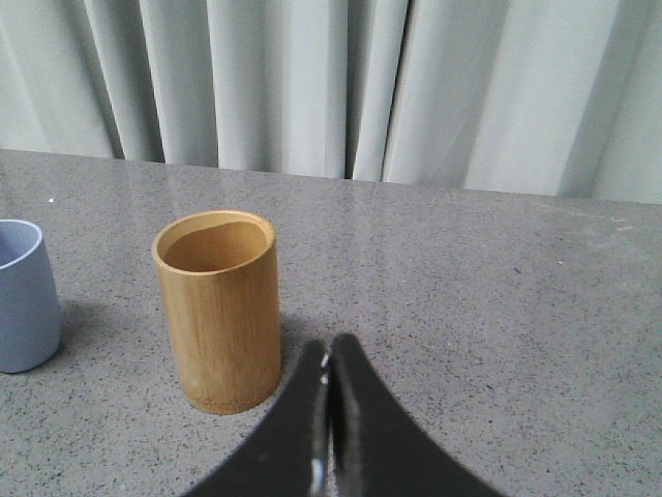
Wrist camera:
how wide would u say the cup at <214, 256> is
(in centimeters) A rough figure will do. 7 centimeters.
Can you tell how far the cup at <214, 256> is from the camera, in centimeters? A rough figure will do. 39 centimeters.
